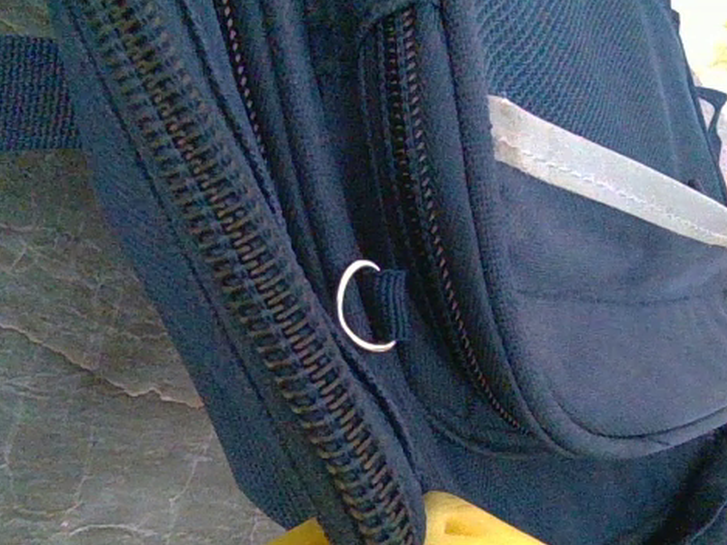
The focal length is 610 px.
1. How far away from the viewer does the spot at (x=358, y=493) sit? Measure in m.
0.064 metres.
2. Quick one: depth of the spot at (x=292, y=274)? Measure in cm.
6.6 centimetres.
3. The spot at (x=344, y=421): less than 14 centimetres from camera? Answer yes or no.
Yes.
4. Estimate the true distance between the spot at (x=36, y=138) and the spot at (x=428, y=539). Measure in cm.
13.0 centimetres.
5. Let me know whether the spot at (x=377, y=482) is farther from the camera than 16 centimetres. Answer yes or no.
No.
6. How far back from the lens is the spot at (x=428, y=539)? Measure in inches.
3.0 inches.
